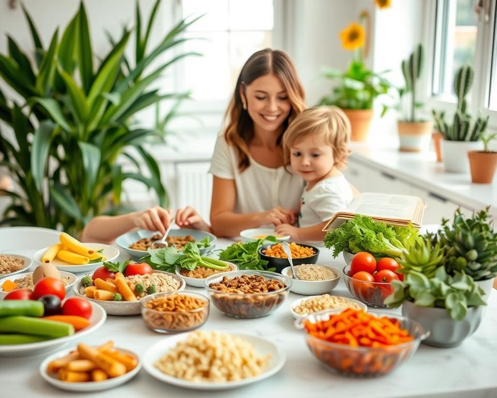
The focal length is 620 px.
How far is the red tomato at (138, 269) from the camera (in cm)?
148.6
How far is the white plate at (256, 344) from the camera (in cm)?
111.5
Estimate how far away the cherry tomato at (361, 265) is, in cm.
144.4
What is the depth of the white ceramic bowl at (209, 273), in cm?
153.4
